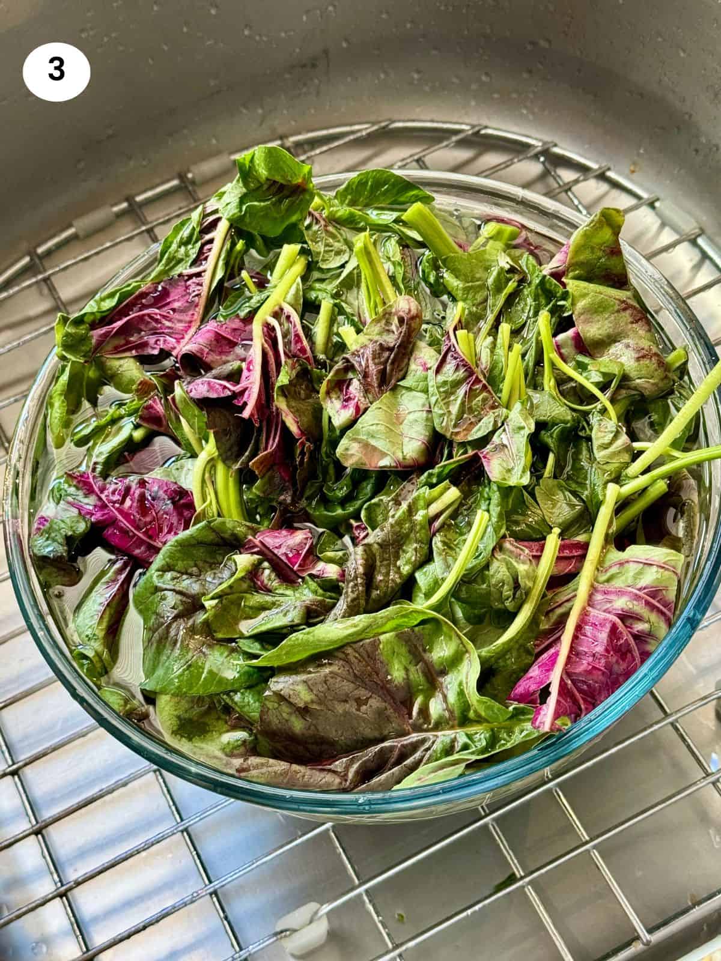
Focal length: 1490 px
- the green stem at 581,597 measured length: 90 millimetres
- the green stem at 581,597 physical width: 4 millimetres
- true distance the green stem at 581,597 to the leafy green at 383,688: 77 millimetres
